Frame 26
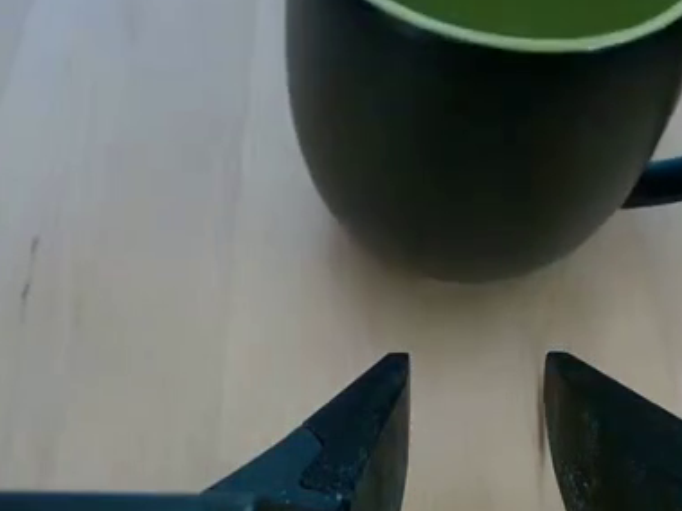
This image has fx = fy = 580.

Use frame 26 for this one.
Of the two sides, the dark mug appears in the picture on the right.
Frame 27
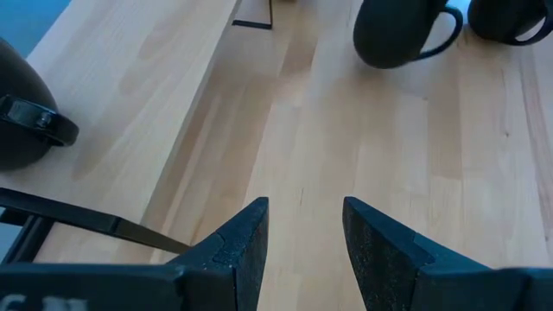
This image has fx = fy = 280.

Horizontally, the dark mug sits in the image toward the left.
